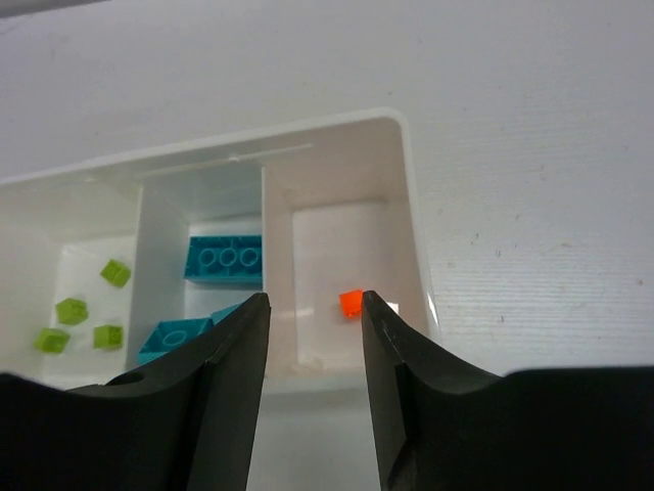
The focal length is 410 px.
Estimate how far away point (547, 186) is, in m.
0.282
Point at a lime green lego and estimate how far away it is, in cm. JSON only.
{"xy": [72, 309], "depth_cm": 31.0}
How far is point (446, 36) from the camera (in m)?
0.338
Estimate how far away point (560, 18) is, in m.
0.322
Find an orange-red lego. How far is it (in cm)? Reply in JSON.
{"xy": [351, 301], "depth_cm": 26.2}
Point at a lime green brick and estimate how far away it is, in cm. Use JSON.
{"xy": [51, 342], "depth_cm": 30.7}
